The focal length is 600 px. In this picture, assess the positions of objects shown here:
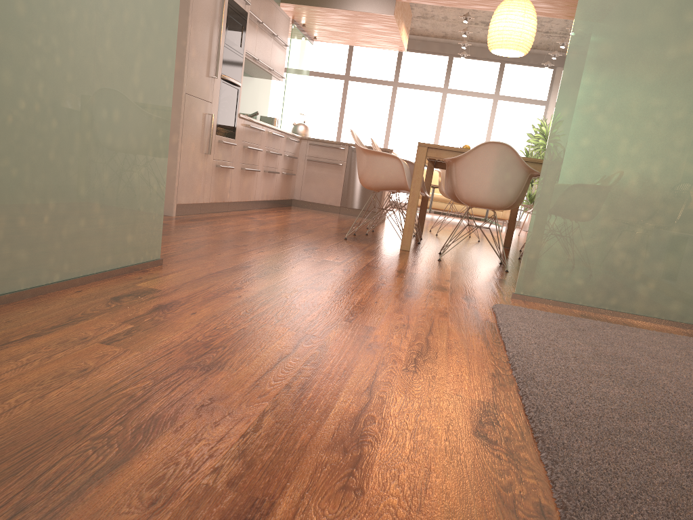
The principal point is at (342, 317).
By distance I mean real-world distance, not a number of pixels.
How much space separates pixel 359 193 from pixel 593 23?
5003 millimetres

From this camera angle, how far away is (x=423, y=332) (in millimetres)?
2107

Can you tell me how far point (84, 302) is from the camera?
1.82 meters

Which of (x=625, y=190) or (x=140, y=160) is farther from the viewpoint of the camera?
(x=625, y=190)

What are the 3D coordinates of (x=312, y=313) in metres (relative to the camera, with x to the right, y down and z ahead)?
(-0.11, -0.02, 2.13)

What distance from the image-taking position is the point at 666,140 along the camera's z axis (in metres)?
2.85

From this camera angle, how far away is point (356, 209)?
778 cm

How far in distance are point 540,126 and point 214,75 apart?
7315 mm

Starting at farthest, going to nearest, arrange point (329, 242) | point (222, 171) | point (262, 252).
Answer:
point (222, 171)
point (329, 242)
point (262, 252)

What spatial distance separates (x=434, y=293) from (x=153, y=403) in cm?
194

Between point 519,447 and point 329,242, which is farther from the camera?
point 329,242

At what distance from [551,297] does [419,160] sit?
181 centimetres

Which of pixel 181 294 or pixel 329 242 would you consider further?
pixel 329 242

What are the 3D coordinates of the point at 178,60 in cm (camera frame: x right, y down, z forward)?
(-118, -185, 429)

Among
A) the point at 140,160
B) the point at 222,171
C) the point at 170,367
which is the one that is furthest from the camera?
the point at 222,171

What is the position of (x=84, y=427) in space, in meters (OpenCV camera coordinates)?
(-0.45, 0.19, 1.04)

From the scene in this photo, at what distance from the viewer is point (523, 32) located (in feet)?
16.8

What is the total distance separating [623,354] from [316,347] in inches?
45.5

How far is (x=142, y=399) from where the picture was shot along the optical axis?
119cm

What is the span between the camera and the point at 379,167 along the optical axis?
15.2 feet

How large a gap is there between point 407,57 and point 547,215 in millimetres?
10218

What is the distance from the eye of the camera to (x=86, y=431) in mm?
1031

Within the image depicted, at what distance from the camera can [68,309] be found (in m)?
1.73
